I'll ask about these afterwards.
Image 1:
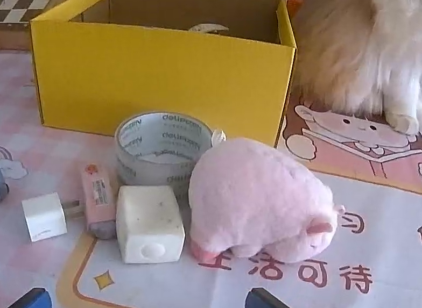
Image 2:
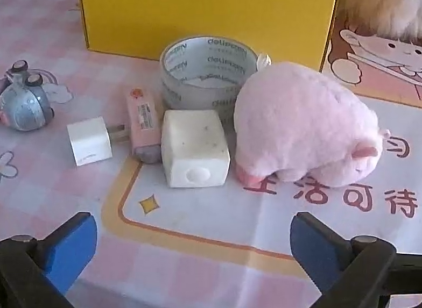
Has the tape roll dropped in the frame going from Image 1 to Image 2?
no
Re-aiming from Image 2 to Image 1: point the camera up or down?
up
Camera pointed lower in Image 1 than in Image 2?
no
